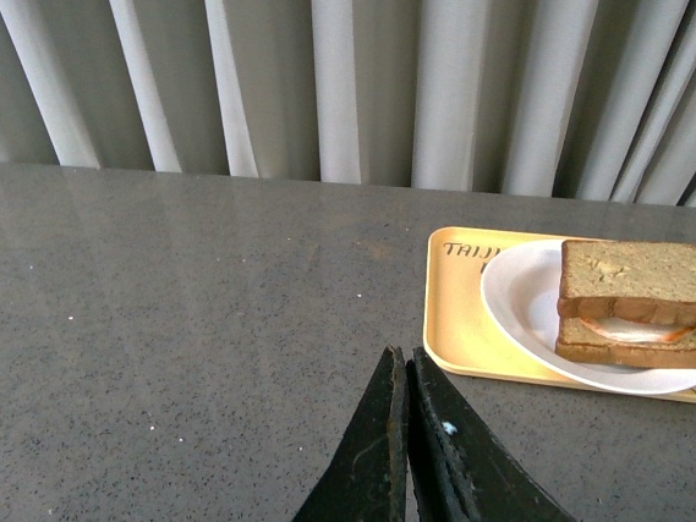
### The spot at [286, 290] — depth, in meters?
0.496 meters

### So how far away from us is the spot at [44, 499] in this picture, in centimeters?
31.5 centimeters

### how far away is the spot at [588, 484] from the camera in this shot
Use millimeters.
317 millimeters

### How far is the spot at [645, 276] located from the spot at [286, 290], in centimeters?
32.0 centimeters

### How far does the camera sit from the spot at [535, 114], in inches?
23.6 inches

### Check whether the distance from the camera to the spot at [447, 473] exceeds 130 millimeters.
no

